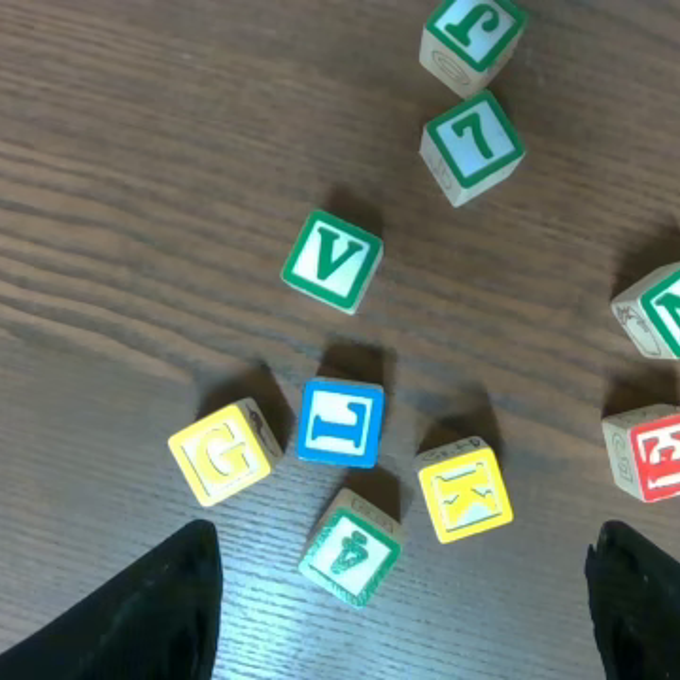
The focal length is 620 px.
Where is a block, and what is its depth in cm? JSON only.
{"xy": [475, 152], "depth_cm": 23.6}
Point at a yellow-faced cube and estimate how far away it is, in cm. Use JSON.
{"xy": [227, 450], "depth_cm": 23.1}
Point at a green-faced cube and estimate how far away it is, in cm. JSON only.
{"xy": [671, 310], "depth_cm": 23.8}
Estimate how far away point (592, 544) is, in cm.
26.4
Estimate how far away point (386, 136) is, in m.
0.265
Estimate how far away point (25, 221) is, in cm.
25.9
